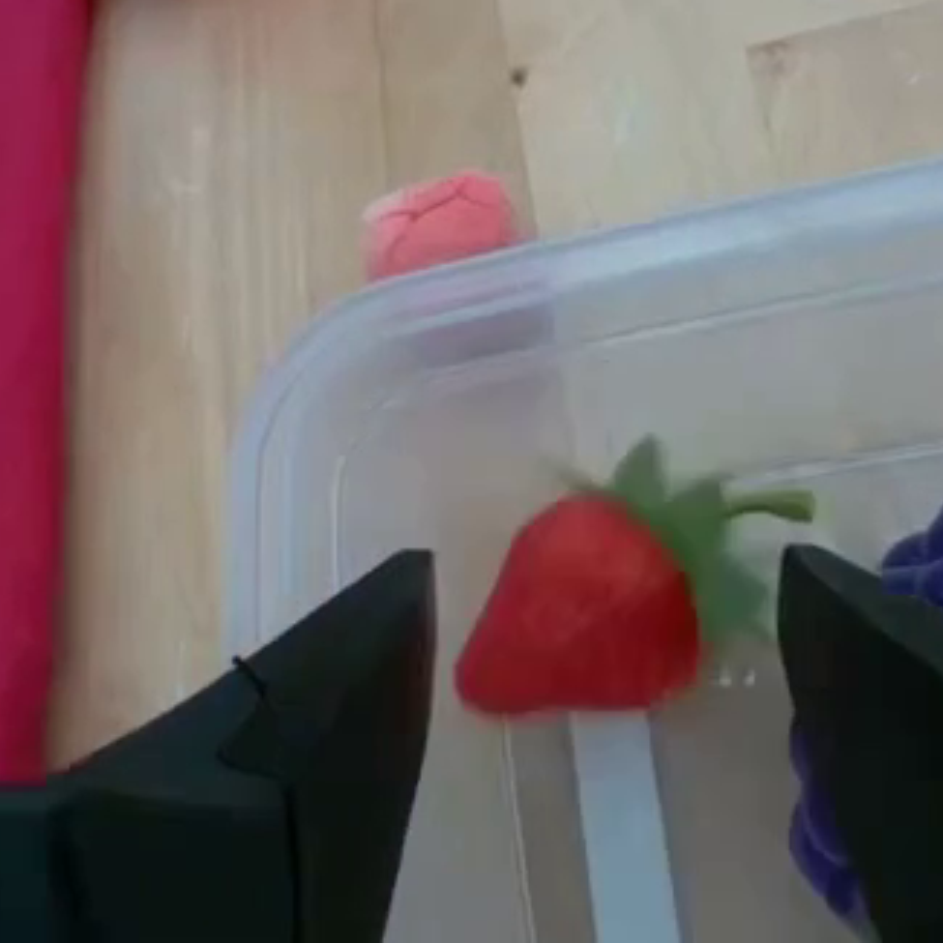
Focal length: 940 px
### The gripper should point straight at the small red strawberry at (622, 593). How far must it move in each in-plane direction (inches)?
right by 0.2 inches, down by 0.4 inches

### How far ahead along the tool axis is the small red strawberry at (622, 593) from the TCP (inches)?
0.7 inches

